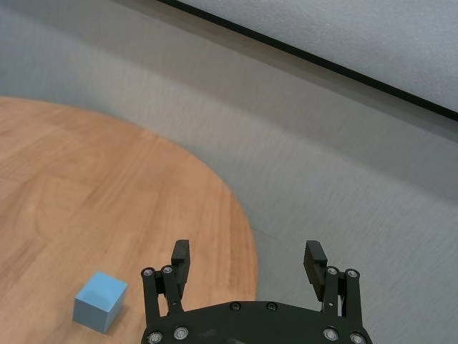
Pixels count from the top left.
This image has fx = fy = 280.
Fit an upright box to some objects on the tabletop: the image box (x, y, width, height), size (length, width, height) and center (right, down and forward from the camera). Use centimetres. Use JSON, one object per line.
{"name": "blue cube", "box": [73, 272, 54, 61], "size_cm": [3.3, 2.9, 3.1], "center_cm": [-10.8, 11.3, 23.7]}

